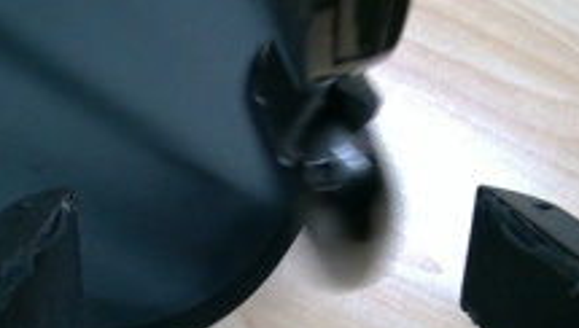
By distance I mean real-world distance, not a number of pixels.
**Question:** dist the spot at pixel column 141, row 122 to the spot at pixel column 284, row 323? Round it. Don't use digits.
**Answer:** nine centimetres

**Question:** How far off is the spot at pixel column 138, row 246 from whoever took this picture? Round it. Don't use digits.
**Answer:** twenty centimetres

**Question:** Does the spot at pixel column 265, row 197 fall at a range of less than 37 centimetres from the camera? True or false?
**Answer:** true

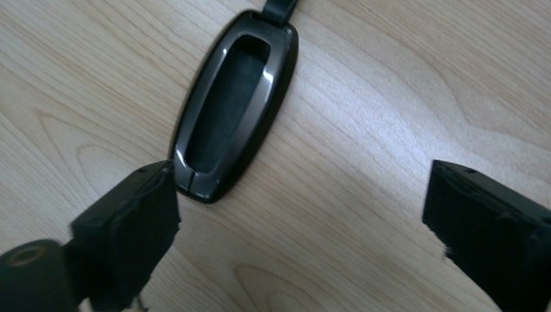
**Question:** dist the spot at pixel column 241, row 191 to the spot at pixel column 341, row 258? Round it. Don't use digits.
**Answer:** six centimetres

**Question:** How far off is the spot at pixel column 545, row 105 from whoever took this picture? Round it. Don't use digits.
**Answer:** thirteen centimetres

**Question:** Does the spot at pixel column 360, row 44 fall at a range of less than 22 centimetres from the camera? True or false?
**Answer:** true

